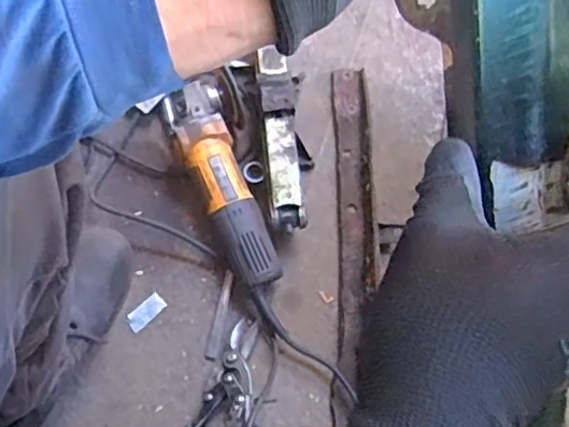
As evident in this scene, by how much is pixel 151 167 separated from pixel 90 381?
27.9 cm

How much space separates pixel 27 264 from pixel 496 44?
29.6 cm

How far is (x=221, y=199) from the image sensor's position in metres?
0.759

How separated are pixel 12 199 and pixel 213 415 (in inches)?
17.70

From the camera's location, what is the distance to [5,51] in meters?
0.242

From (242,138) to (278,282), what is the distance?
0.201m

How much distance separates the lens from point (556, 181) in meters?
0.340

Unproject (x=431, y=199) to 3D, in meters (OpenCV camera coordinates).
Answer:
(0.064, -0.006, 0.282)

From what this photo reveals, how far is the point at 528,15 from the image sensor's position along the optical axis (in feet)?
0.929

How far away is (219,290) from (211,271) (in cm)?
2.7

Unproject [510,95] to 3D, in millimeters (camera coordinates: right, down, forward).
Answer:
(106, -55, 305)

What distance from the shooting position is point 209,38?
0.263m

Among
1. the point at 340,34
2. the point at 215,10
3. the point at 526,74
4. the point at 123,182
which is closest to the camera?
the point at 215,10

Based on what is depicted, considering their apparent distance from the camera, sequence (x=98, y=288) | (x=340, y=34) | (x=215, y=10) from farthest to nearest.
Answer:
(x=340, y=34), (x=98, y=288), (x=215, y=10)

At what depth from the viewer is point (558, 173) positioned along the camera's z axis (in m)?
0.338

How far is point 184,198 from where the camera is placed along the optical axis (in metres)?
0.825

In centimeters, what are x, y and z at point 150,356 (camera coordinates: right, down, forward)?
(-16.3, 17.3, 76.6)

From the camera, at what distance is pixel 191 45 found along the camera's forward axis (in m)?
0.264

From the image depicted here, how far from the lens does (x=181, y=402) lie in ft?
2.462

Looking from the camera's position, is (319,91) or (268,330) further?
(319,91)

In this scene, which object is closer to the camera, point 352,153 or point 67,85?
point 67,85

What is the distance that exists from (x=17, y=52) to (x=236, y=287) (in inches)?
22.33
